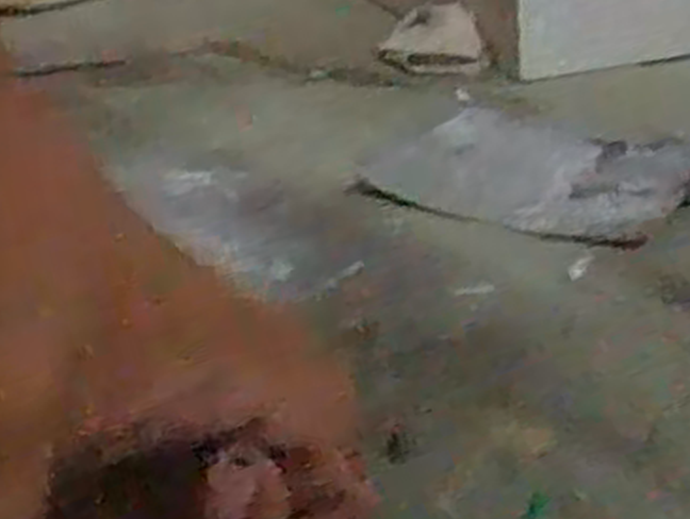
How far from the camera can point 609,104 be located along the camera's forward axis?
0.510m

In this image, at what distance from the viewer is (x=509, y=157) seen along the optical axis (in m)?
0.423

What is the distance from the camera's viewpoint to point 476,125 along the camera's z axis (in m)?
0.450

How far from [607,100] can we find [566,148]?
0.089 metres

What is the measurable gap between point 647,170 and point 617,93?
0.119m

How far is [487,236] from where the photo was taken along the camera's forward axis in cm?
36.9

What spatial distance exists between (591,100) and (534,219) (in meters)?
0.167

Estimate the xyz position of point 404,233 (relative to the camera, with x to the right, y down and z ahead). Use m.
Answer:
(0.021, -0.009, 0.386)

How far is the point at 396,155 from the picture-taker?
1.400 ft

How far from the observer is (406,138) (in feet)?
1.426

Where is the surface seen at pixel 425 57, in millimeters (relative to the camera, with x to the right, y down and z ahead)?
(42, -107, 564)

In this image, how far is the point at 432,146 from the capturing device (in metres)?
0.426

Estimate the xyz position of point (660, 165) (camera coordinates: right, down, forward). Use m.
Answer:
(0.120, -0.036, 0.401)

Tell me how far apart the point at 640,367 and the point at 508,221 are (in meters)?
0.111

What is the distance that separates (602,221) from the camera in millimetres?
370

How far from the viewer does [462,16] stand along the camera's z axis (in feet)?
1.861
